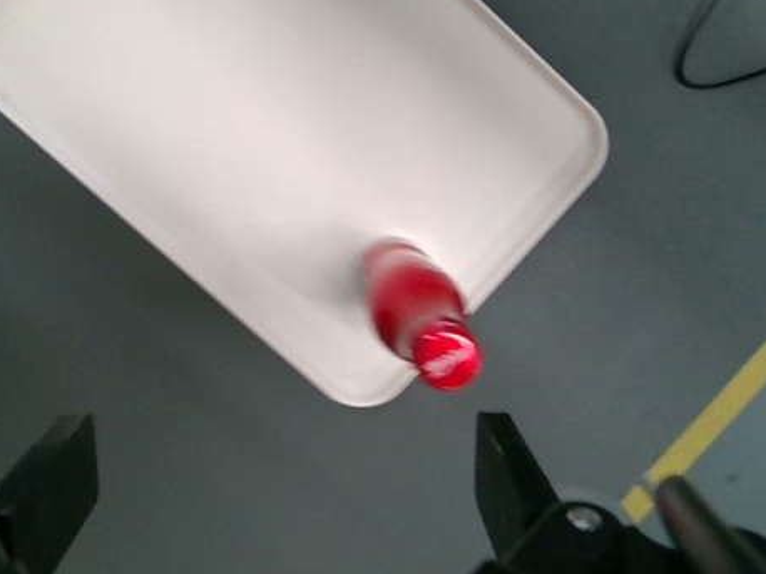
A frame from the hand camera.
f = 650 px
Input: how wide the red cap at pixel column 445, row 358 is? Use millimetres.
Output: 32 mm
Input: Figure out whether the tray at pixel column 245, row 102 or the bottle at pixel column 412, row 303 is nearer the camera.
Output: The bottle
